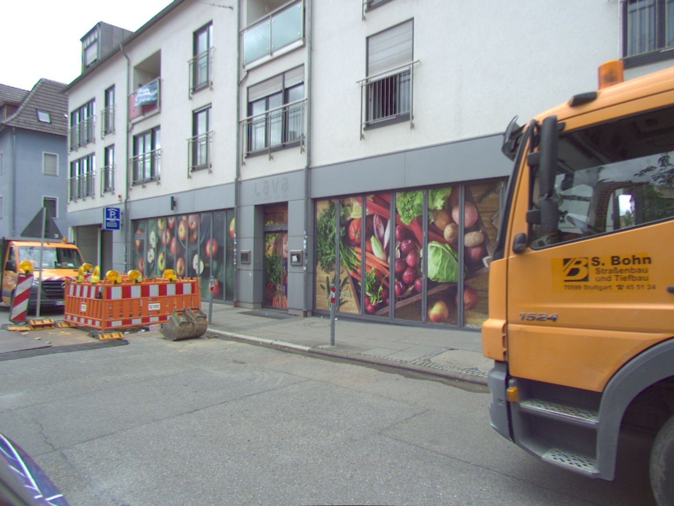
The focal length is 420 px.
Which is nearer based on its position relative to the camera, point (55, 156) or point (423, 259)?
point (423, 259)

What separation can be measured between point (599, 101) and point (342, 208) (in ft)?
26.9

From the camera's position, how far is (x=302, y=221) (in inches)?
445

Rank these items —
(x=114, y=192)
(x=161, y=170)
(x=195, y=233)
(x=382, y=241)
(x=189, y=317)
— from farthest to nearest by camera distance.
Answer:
(x=114, y=192)
(x=161, y=170)
(x=195, y=233)
(x=382, y=241)
(x=189, y=317)

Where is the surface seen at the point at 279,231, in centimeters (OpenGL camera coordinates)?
(-169, 63, -1252)

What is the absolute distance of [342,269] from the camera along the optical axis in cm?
1049

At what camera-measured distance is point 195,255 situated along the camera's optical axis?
603 inches

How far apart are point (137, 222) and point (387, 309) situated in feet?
45.8

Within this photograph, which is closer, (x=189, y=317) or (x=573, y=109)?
(x=573, y=109)

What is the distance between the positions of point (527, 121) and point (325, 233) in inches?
330

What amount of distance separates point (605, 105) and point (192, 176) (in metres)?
14.7

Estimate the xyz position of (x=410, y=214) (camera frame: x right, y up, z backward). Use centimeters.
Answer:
(161, 82, -919)

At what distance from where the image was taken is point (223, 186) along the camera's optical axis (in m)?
13.8

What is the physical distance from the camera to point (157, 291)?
9.70 m

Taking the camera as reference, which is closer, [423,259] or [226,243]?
[423,259]

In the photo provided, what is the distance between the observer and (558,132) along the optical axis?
2549 mm

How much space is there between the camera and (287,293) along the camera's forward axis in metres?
11.7

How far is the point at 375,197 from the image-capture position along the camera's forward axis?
387 inches

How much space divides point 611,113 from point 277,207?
10.8 metres

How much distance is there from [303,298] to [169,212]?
8.07m

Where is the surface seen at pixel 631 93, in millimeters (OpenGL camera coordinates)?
(1632, 858, -2269)

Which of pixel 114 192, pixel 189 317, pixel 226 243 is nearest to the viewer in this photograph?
pixel 189 317

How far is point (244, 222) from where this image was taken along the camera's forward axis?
1308 centimetres
